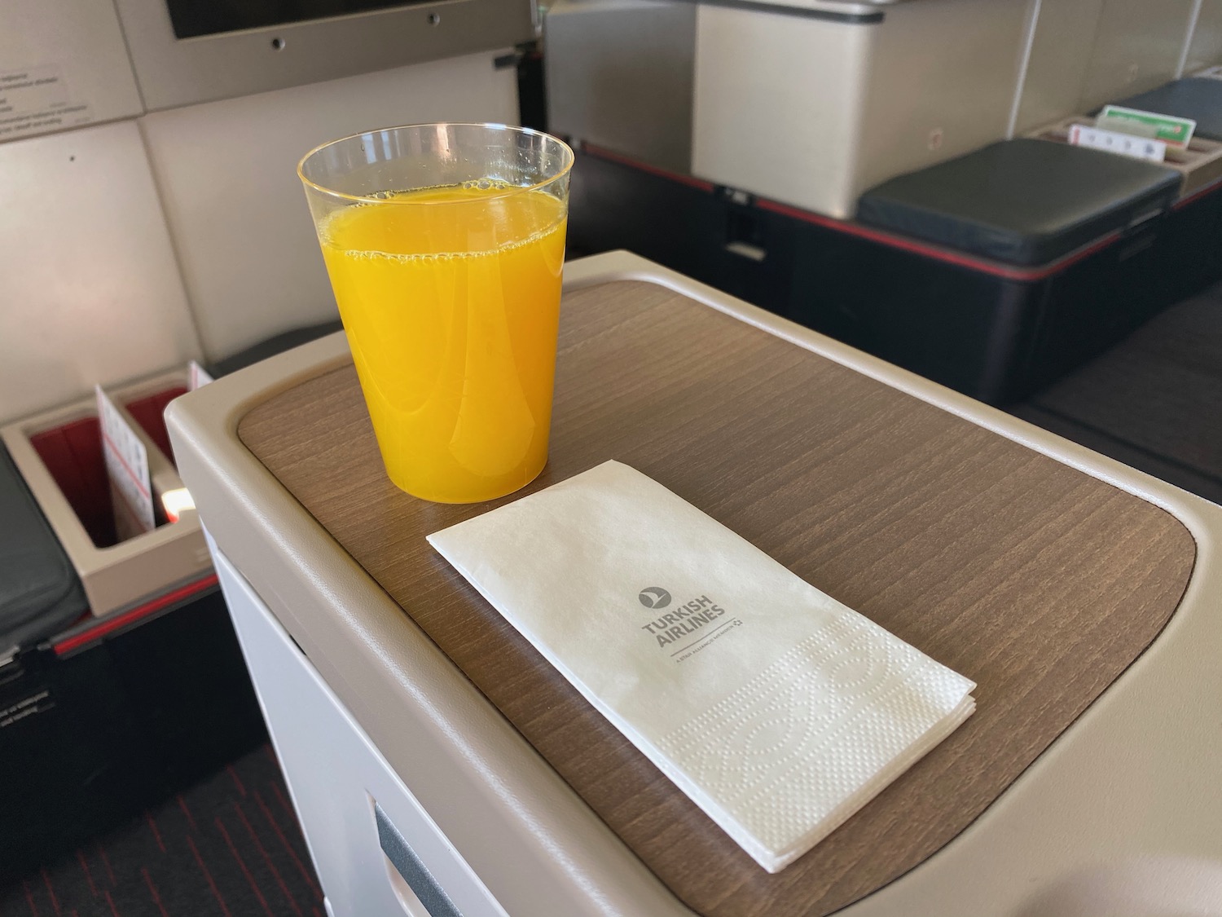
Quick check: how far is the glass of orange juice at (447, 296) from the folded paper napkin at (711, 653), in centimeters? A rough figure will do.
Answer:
12 centimeters
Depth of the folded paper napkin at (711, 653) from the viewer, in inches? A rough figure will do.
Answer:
13 inches
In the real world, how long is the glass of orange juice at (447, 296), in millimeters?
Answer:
103 millimeters
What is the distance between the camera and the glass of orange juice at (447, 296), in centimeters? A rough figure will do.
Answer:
34 centimeters
